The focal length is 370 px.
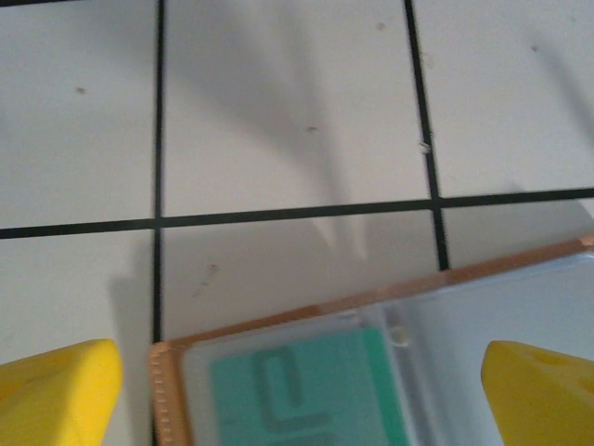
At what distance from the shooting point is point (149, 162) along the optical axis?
5.43 inches

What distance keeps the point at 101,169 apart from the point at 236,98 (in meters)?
0.06

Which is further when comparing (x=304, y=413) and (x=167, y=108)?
(x=167, y=108)

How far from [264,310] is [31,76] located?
0.440 ft

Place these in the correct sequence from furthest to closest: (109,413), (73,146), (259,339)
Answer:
(73,146) > (259,339) > (109,413)

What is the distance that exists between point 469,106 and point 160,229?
122 mm

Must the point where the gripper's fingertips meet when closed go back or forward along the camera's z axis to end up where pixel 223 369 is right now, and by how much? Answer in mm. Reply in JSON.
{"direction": "forward", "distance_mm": 21}

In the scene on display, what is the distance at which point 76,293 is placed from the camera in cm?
13.0

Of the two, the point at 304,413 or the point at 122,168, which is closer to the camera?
the point at 304,413

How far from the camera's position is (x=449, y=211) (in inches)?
5.03

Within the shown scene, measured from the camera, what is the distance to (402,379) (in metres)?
0.11

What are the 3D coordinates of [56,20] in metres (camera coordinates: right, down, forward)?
(-0.100, -0.085, 0.152)

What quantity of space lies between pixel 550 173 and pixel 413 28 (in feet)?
0.24

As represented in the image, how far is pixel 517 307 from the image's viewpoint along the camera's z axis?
119 millimetres

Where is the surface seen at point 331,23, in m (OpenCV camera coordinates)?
(0.014, -0.079, 0.144)

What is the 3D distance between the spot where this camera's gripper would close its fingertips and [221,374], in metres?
0.03

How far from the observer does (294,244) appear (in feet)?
0.42

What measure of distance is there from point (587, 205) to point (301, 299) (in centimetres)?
10.4

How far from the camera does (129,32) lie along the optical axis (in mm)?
149

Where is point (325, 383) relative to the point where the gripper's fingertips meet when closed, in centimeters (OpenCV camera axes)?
(0.8, 1.3, 1.6)

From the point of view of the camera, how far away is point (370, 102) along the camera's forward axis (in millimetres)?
137

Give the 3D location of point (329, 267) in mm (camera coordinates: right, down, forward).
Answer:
(12, 14, 127)

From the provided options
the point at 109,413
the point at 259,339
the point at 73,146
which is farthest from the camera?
the point at 73,146

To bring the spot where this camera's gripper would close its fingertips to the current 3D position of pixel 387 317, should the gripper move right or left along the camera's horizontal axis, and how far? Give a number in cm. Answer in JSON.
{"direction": "right", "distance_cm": 2.9}

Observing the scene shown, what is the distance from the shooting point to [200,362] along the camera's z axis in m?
0.12

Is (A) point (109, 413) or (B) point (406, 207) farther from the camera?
(B) point (406, 207)

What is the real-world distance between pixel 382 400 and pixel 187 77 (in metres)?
0.13
